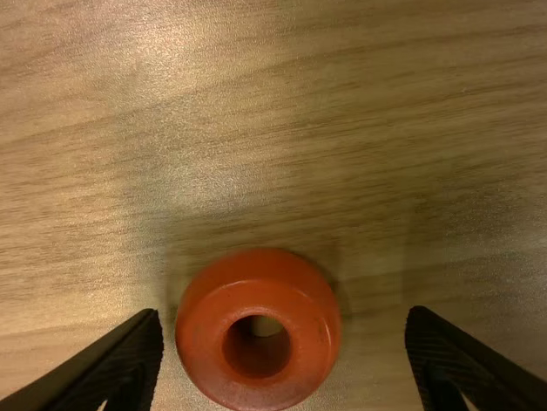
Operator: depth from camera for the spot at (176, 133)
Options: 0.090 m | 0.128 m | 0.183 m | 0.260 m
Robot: 0.090 m
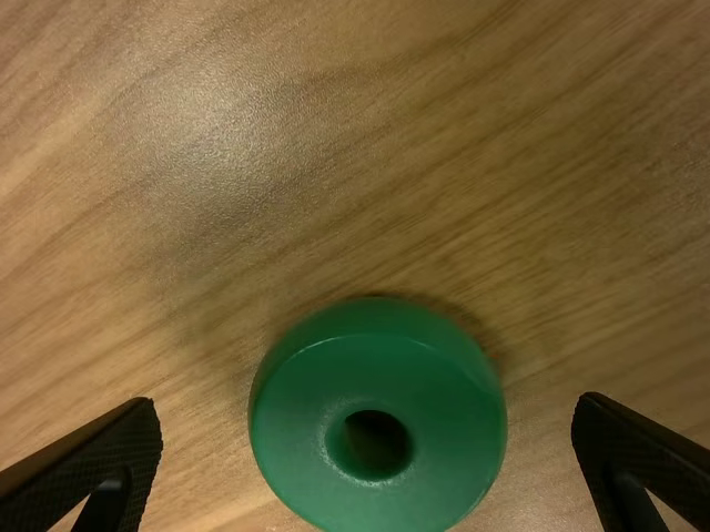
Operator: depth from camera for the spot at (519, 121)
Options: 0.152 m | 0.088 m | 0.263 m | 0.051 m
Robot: 0.088 m
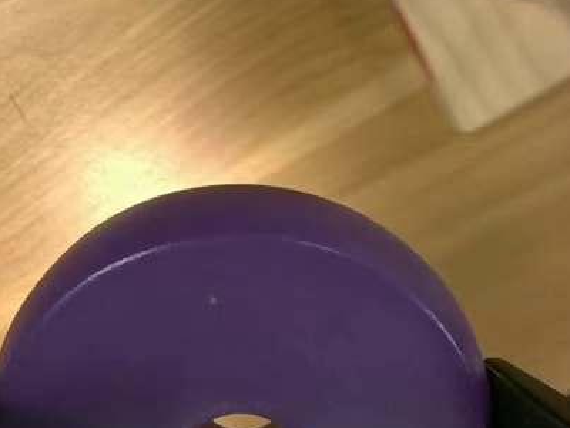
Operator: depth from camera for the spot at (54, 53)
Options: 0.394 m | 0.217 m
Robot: 0.217 m
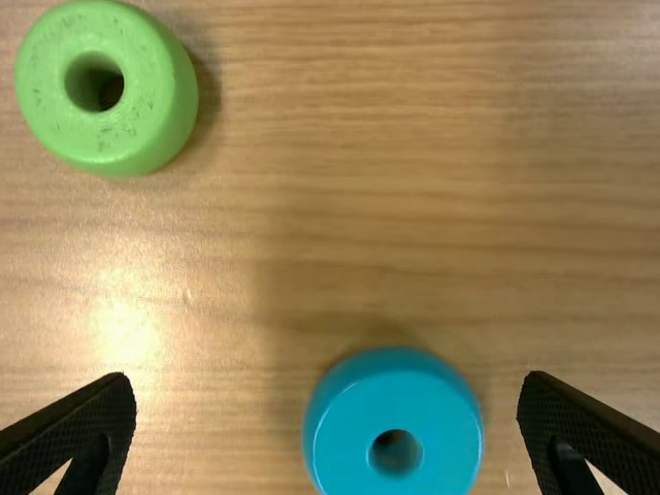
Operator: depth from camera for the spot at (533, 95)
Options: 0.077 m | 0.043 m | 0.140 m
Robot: 0.140 m
